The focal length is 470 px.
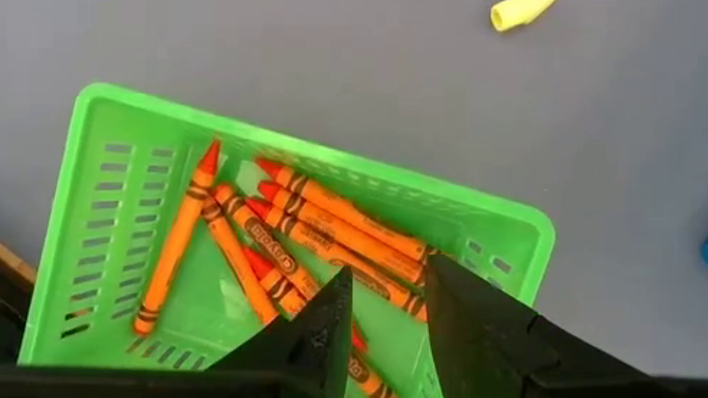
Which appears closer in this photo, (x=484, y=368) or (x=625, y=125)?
(x=484, y=368)

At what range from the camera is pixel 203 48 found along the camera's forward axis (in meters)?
0.20

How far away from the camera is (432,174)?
0.20 metres

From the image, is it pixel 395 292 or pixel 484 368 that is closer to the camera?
pixel 484 368

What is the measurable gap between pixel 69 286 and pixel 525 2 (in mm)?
196

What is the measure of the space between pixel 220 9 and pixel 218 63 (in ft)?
0.08

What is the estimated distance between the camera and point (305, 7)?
0.634 feet

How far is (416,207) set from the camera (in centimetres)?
18.9

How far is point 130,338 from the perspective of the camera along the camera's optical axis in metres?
0.19

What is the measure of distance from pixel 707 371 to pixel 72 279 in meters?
0.25

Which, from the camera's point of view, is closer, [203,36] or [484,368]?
[484,368]

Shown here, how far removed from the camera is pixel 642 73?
188 mm

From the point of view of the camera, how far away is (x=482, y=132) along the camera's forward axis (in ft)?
0.64

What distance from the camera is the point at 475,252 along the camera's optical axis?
0.18m

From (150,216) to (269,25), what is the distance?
3.73 inches

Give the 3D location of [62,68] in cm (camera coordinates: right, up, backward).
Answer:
(-13.2, 5.9, -20.3)

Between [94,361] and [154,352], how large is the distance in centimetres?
2.3

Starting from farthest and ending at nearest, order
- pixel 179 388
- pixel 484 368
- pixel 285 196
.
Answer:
pixel 285 196
pixel 484 368
pixel 179 388

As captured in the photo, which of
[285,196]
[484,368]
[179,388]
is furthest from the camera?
[285,196]

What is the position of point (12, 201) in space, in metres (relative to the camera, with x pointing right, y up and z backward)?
(-0.162, -0.001, -0.211)

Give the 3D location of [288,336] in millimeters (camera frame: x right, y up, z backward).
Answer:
(-9, -20, -66)

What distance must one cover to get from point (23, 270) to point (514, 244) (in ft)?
0.70

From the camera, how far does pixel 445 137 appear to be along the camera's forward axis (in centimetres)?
19.5
